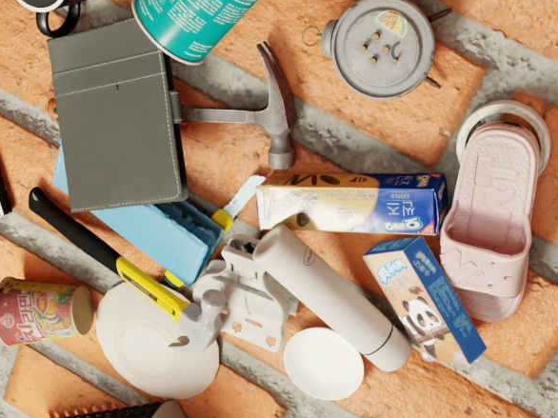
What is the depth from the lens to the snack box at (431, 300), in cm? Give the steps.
Edges: (388, 240), (461, 364)
Real span across the line of sight ~ 16.1 cm
Span in the image = sqrt((461 - 388)**2 + (364 - 240)**2) = 144 px
Focal length ~ 870 px
Depth = focal length * real span / span in the image = 870 * 16.1 / 144 = 97.3 cm
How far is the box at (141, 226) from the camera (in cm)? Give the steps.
Edges: (58, 149), (209, 259)
Real span across the line of sight ~ 23.4 cm
Span in the image = sqrt((209 - 58)**2 + (259 - 149)**2) = 187 px
Depth = focal length * real span / span in the image = 870 * 23.4 / 187 = 108.9 cm
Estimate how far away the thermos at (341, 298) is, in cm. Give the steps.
Edges: (262, 236), (406, 361)
Real span across the line of sight ~ 22.0 cm
Span in the image = sqrt((406 - 262)**2 + (361 - 236)**2) = 191 px
Depth = focal length * real span / span in the image = 870 * 22.0 / 191 = 100.2 cm
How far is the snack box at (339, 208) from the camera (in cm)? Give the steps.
Edges: (257, 203), (447, 203)
Real span across the line of sight ~ 21.2 cm
Span in the image = 447 - 257 = 190 px
Depth = focal length * real span / span in the image = 870 * 21.2 / 190 = 97.1 cm
